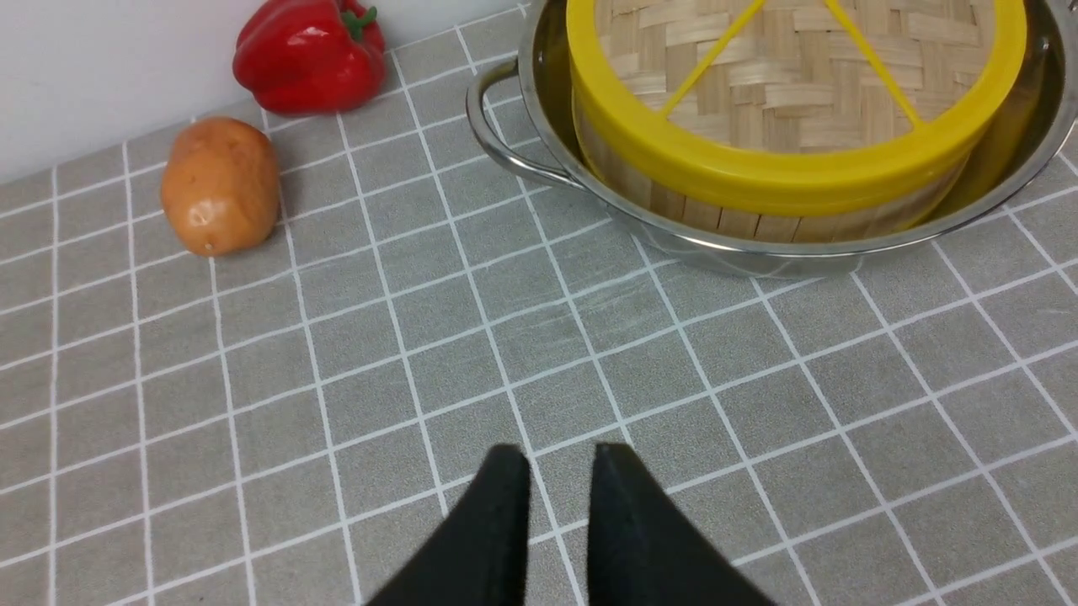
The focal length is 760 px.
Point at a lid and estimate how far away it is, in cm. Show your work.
Location: (739, 87)
Opposite edges: (584, 95), (1005, 95)
Apparent size = 1005 - 584 = 421 px
Real size ≈ 19.1 cm
Distance = focal length × real size / apparent size = 760 × 19.1 / 421 = 34.5 cm
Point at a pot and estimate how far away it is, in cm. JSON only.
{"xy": [1027, 133], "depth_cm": 36.2}
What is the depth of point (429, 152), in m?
0.474
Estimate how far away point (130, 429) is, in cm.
40.1
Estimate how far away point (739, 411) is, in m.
0.371
